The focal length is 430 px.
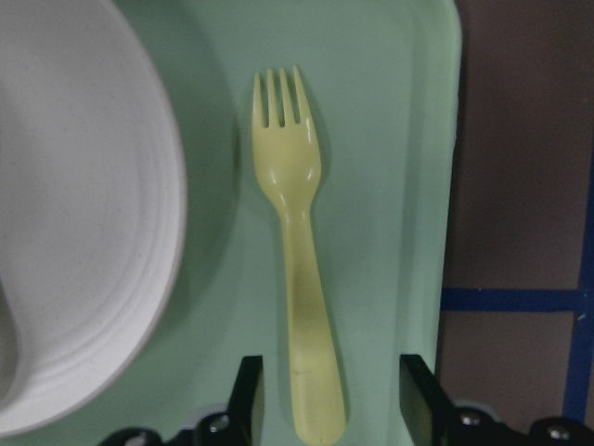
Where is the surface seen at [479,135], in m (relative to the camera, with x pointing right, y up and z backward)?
(0.073, 0.036, -0.173)

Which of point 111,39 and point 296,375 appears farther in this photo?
point 296,375

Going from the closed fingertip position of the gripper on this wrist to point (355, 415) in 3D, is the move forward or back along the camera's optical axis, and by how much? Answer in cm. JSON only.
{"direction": "forward", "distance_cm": 3.0}

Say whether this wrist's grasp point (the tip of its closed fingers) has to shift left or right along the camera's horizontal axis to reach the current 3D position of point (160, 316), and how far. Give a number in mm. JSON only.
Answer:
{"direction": "left", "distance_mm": 63}

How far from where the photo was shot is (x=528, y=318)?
7.15 inches

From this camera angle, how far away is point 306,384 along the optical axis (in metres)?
0.183

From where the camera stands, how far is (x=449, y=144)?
0.560ft

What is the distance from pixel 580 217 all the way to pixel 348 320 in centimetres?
10.4

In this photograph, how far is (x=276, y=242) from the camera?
0.183m

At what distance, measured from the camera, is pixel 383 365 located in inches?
7.34

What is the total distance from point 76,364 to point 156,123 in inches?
4.22

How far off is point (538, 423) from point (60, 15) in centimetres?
20.8

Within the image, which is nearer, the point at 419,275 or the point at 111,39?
the point at 111,39

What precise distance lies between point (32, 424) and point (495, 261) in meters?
0.198

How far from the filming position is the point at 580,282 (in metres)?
0.178

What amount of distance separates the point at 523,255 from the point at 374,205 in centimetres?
6.5

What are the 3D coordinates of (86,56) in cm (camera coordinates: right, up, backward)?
(-8.2, 6.6, -16.7)

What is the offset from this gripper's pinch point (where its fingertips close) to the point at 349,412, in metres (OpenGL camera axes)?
(0.010, -0.025, -0.030)

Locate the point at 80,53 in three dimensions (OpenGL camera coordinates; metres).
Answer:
(-0.085, 0.067, -0.167)

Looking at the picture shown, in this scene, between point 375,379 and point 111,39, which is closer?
point 111,39

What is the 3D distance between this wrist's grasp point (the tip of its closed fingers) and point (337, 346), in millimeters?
27

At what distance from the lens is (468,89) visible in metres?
0.172

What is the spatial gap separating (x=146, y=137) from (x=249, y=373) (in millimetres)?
99

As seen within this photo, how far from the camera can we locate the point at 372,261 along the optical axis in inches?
7.14

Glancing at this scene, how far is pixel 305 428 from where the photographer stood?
185mm
